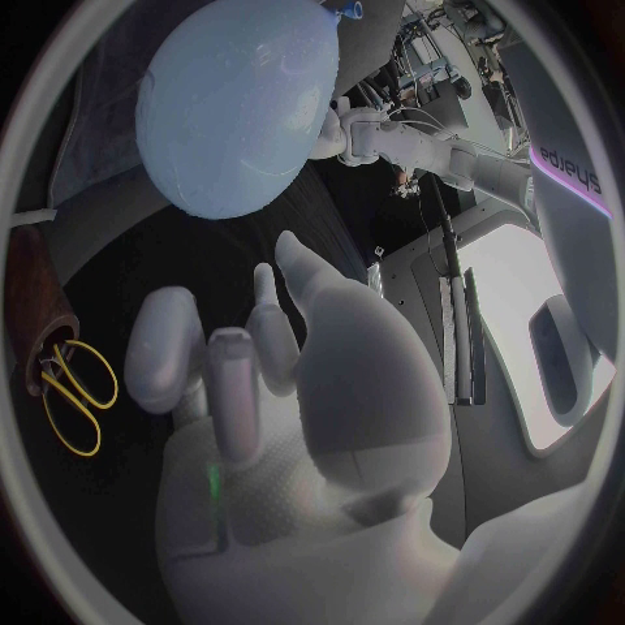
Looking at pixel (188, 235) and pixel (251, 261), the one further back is pixel (251, 261).
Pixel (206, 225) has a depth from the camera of 70.7 cm.
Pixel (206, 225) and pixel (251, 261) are 28.5 cm apart.
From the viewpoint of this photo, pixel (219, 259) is 73.3 cm away.
